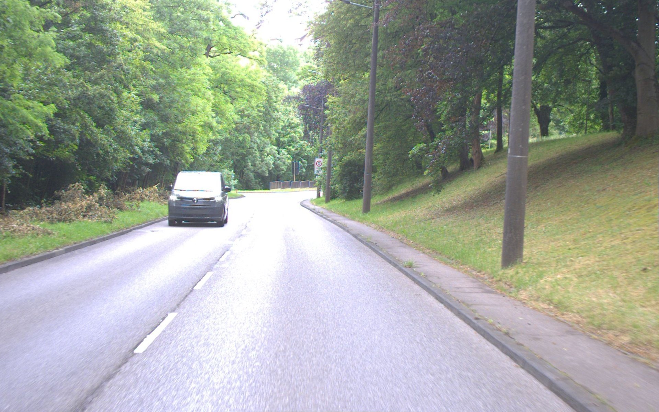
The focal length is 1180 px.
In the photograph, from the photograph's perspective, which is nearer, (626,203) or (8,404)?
(8,404)

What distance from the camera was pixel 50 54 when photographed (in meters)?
26.3

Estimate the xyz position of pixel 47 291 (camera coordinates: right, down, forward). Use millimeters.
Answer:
(-3828, 1219, 16093)

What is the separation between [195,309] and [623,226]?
9.38 metres

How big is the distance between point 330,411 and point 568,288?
7849 millimetres

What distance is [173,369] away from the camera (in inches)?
376

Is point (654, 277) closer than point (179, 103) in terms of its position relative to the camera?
Yes

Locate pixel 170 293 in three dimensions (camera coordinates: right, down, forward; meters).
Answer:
(-2.15, 1.24, 16.08)

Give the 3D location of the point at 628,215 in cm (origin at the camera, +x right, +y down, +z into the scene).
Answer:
(554, 24, 2162)

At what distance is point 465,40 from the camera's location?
109ft

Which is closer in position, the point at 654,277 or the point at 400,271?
the point at 654,277

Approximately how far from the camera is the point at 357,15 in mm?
54769

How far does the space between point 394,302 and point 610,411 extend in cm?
775

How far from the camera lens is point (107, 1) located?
122 feet

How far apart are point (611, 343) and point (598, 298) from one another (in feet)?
9.81

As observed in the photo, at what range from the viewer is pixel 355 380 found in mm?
9088

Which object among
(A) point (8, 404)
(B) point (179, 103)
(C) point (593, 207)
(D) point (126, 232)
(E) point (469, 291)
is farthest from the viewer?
(B) point (179, 103)

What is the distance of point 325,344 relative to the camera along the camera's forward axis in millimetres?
11038

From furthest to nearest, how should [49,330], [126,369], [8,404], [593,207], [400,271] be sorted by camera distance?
[593,207], [400,271], [49,330], [126,369], [8,404]

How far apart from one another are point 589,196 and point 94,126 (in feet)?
63.0

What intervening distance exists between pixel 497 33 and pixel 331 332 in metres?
26.7

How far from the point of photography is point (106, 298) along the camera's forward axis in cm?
1512

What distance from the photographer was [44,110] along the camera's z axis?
28020 mm
